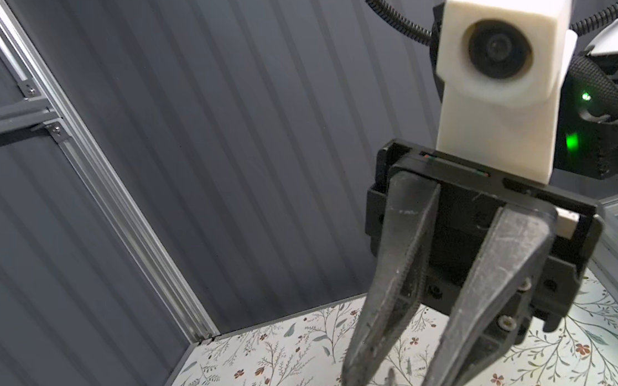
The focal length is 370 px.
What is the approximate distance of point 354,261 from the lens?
71.6 cm

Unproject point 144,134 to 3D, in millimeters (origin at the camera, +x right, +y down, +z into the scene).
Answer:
(-265, -90, 711)

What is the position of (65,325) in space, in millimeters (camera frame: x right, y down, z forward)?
(-342, 184, 629)

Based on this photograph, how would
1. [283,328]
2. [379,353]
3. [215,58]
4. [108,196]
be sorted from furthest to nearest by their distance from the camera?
1. [108,196]
2. [283,328]
3. [215,58]
4. [379,353]

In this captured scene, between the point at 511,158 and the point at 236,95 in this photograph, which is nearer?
the point at 511,158

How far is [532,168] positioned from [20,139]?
2.397 feet

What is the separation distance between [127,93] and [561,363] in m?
0.731

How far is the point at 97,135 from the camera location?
0.731 meters

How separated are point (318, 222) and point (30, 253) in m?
0.411

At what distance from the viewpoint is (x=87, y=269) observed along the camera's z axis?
688 millimetres

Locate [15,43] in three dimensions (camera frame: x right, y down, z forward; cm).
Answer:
(-42.1, -20.5, 67.5)

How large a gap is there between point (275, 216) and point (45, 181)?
1.121ft

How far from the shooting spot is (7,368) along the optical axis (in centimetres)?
55.1

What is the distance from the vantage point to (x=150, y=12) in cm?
63.1

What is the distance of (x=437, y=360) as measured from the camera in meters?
0.105

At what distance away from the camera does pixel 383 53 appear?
0.568 m

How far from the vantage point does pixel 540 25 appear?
92 millimetres

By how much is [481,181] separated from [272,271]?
651mm

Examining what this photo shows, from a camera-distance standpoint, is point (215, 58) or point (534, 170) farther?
point (215, 58)

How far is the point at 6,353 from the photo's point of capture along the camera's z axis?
0.557 metres

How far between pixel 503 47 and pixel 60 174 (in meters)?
0.745

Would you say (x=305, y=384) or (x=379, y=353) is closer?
(x=379, y=353)

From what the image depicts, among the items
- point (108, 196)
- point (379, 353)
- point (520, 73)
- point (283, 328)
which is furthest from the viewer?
point (108, 196)
